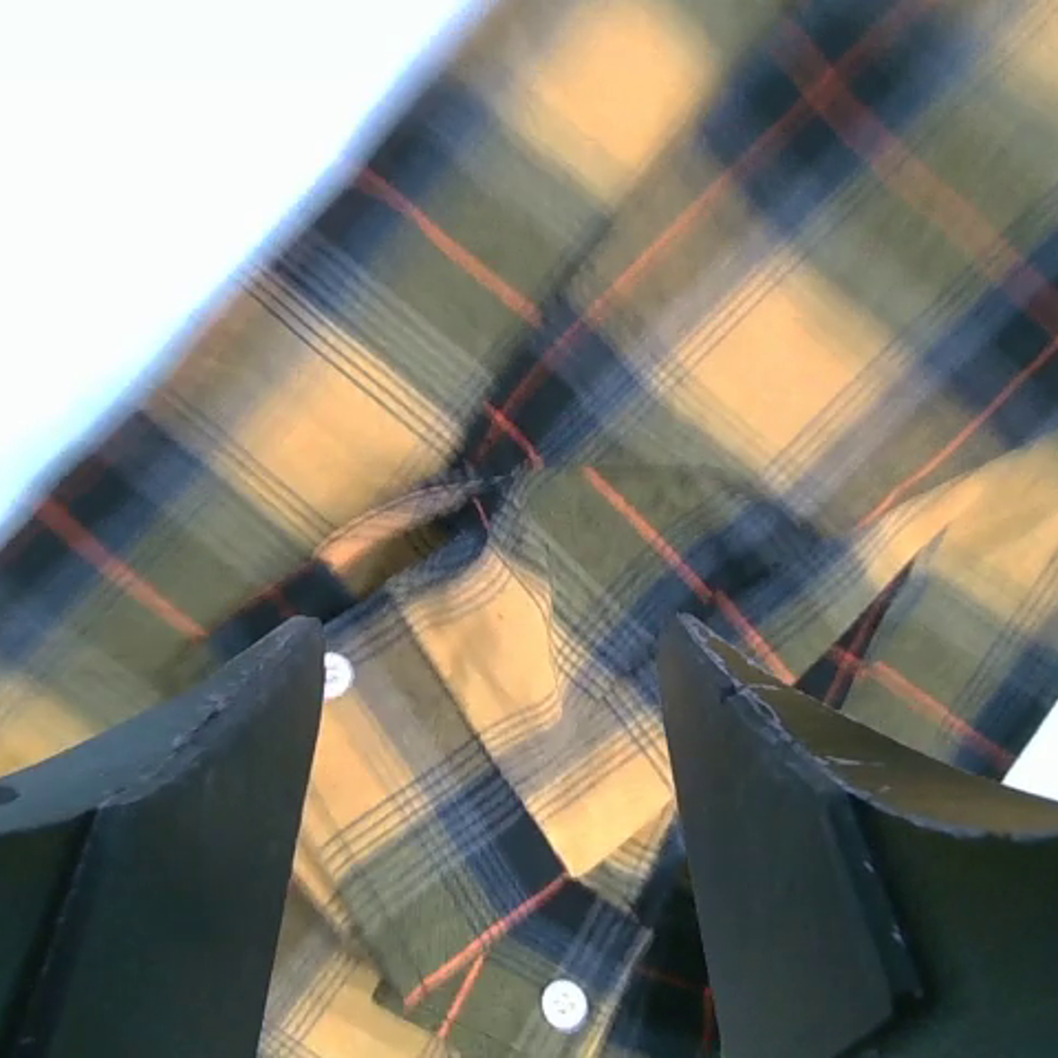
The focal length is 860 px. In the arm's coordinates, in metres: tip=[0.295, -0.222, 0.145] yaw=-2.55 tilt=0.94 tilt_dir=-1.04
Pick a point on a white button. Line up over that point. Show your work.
White button: pixel (563, 1001)
Spot straight below the gripper: (461, 605)
Error right in the picture ≈ 0.030 m
Error up in the picture ≈ -0.119 m
Picture right, in the arm's axes = (cos(yaw), sin(yaw)) = (cos(-2.55), sin(-2.55)) = (-0.830, -0.558)
Picture up, in the arm's axes = (-sin(yaw), cos(yaw)) = (0.558, -0.830)
Move = error right × picture right + error up × picture up = 0.030 × (-0.830, -0.558) + (-0.119) × (0.558, -0.830) = (-0.091, 0.082) m
New position = tip + move = (0.295, -0.222) + (-0.091, 0.082) = (0.204, -0.140) m
Distance to move = √((-0.091)² + 0.082²) = 0.122 m
Already lined up (within 0.02 m)? 0.122 ≥ 0.02, so no
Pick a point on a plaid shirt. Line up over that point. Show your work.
Plaid shirt: pixel (768, 318)
Spot straight below the gripper: (461, 605)
Error right in the picture ≈ 0.099 m
Error up in the picture ≈ 0.089 m
Picture right, in the arm's axes = (cos(yaw), sin(yaw)) = (cos(-2.55), sin(-2.55)) = (-0.830, -0.558)
Picture up, in the arm's axes = (-sin(yaw), cos(yaw)) = (0.558, -0.830)
Move = error right × picture right + error up × picture up = 0.099 × (-0.830, -0.558) + 0.089 × (0.558, -0.830) = (-0.033, -0.129) m
New position = tip + move = (0.295, -0.222) + (-0.033, -0.129) = (0.262, -0.351) m
Distance to move = √((-0.033)² + (-0.129)²) = 0.133 m
Already lined up (within 0.02 m)? 0.133 ≥ 0.02, so no
